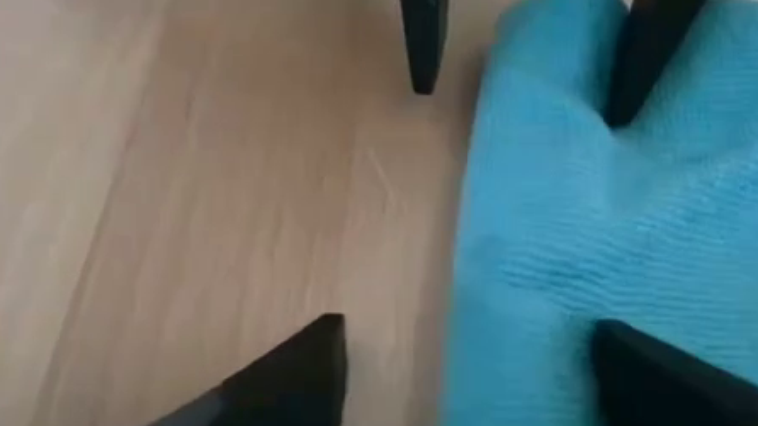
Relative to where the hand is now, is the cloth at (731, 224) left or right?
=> Right
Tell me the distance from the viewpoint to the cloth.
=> 125 mm
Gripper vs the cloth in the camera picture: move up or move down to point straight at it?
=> Up
